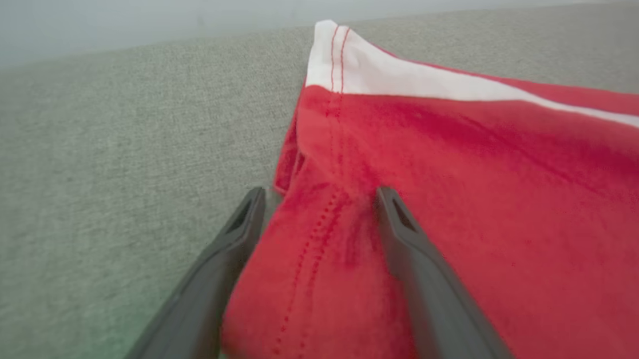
the point at (171, 242) camera range - 9 centimetres
the point at (572, 24) distance from lens - 23 centimetres
the point at (52, 124) depth estimate - 11 centimetres
the point at (499, 185) depth - 11 centimetres
the point at (275, 72) depth - 14 centimetres
viewer distance to the point at (79, 340) - 7 centimetres
distance between the point at (52, 124) and the point at (572, 24) - 36 centimetres
